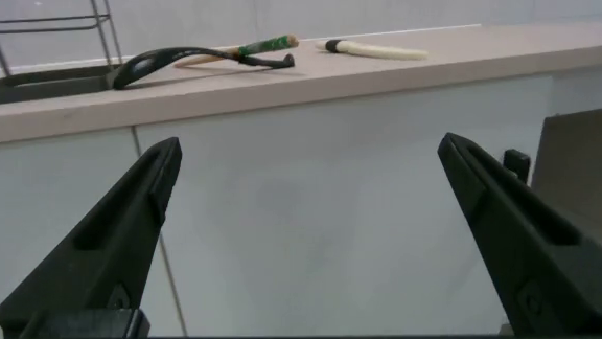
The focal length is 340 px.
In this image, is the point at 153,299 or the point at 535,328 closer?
the point at 535,328

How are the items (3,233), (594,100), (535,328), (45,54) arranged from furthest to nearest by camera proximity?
(45,54) > (594,100) > (3,233) > (535,328)

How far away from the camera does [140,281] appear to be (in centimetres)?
9.3

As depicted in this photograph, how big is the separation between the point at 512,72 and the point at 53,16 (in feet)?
2.637

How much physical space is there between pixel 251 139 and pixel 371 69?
11.1 cm

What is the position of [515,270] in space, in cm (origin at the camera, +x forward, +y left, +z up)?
(9.0, -5.5, -2.6)

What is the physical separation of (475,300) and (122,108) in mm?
436

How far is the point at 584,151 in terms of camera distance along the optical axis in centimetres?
68.1

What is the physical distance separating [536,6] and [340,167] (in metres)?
1.090

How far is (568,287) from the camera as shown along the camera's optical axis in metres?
0.073

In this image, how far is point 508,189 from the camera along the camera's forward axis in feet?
0.334

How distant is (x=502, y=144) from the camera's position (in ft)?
1.140

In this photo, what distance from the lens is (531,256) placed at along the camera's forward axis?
0.276 feet

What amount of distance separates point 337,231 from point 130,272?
9.86 inches

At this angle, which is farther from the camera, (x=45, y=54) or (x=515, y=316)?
(x=45, y=54)

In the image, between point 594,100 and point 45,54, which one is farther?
point 45,54

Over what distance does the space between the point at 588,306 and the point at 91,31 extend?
86.0 centimetres

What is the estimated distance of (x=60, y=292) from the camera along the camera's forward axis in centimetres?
6.7

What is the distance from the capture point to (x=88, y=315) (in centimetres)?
6.3

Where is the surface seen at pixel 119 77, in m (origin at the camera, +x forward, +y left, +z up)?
(0.272, 0.147, 0.074)

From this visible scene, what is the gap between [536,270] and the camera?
0.082 meters

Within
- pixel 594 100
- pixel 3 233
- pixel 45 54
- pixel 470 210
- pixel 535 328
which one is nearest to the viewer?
pixel 535 328

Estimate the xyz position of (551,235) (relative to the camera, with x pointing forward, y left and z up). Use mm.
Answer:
(88, -63, -17)
